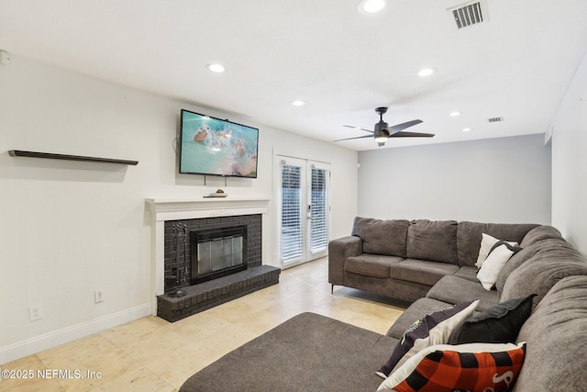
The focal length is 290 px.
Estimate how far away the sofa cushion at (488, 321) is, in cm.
116.1
